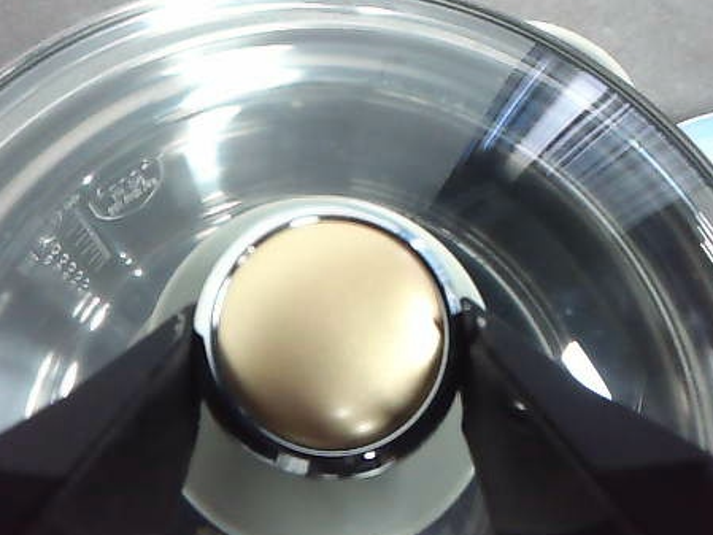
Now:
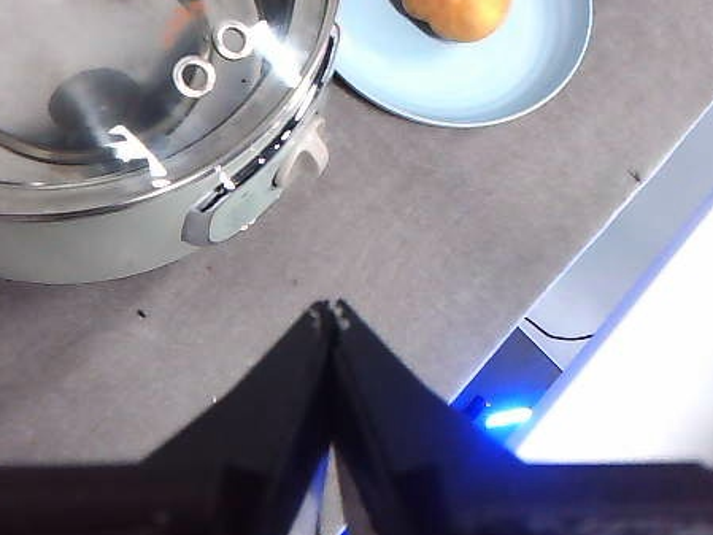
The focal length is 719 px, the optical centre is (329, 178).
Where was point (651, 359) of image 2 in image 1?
out of view
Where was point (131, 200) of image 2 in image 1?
out of view
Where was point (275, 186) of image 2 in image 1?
out of view
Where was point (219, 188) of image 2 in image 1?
out of view
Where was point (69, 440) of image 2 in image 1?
out of view
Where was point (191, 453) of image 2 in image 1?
on the gripper
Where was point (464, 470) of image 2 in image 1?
on the gripper
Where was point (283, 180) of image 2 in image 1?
out of view
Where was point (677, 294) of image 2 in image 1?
out of view
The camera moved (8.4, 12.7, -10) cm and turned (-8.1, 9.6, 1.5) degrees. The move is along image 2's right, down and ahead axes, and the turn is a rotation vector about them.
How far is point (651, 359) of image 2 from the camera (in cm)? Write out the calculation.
Match in image 1: out of view, so can't triangulate
Depth ≈ 42.5 cm
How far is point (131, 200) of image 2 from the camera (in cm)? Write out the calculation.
Match in image 1: out of view, so can't triangulate
Depth ≈ 27.2 cm
